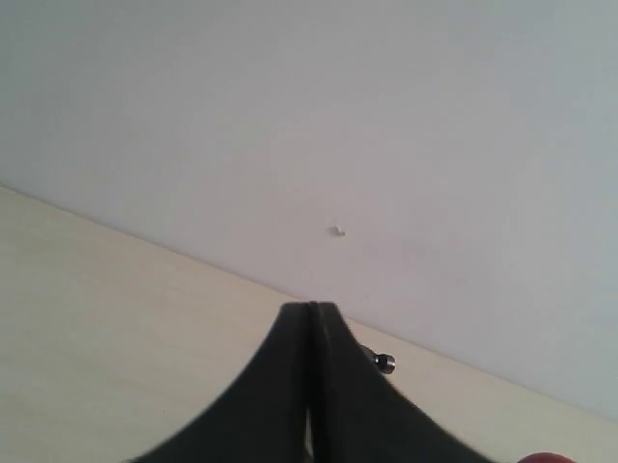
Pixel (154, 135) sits 63.1 centimetres from the camera.
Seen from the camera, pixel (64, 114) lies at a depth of 61.7 centimetres.
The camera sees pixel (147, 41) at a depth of 59.0 centimetres.
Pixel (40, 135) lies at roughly 62.6 centimetres from the camera.
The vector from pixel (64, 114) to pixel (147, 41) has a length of 14.5 centimetres.
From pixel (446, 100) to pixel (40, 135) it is 53.3 centimetres.
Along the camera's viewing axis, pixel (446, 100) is 62.8 centimetres out.
